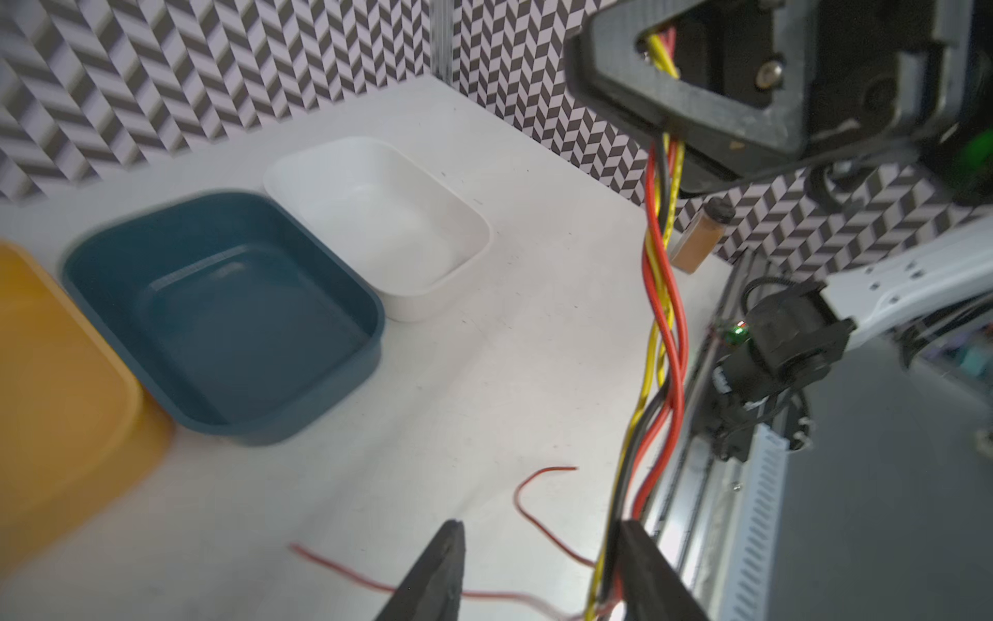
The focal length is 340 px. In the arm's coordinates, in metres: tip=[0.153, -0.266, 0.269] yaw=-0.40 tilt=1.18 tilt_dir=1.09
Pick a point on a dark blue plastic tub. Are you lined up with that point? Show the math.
Dark blue plastic tub: pixel (232, 311)
Spot straight below the gripper: (466, 616)
Error right in the picture ≈ -0.282 m
Error up in the picture ≈ 0.246 m
Picture right, in the arm's axes = (cos(yaw), sin(yaw)) = (cos(-0.40), sin(-0.40)) = (0.921, -0.389)
Picture up, in the arm's axes = (-sin(yaw), cos(yaw)) = (0.389, 0.921)
Move = error right * picture right + error up * picture up = -0.282 * (0.921, -0.389) + 0.246 * (0.389, 0.921) = (-0.164, 0.336) m
Target = tip + move = (0.153, -0.266) + (-0.164, 0.336) = (-0.011, 0.070) m
Distance to move = sqrt((-0.164)^2 + 0.336^2) = 0.374 m
Lined up (within 0.02 m)? 0.374 >= 0.02, so no
